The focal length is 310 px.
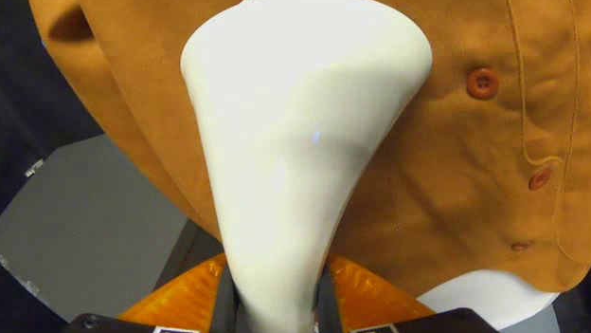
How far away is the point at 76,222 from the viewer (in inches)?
12.10

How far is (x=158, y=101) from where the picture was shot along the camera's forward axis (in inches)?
6.12

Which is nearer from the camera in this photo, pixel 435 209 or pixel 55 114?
pixel 435 209

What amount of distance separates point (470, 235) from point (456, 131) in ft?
0.318

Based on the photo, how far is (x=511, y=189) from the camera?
152 mm

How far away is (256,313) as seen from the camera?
112 mm

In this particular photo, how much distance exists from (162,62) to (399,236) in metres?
0.189

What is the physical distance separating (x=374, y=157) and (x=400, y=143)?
1.6 cm

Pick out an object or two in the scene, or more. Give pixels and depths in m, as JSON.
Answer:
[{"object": "brown shirt", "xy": [440, 6], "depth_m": 0.099}]

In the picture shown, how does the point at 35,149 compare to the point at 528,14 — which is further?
the point at 35,149

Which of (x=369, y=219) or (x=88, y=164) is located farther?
(x=88, y=164)

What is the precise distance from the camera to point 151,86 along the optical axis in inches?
5.91

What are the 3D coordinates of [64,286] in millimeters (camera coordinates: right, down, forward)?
(-231, 156, 232)

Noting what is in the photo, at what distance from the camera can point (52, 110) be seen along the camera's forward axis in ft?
2.848

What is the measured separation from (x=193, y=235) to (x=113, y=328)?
0.175 meters

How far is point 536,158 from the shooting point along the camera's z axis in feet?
0.445

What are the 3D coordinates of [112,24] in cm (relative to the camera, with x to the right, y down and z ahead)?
(-9.9, -8.4, 12.8)

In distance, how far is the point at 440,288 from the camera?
0.228 metres
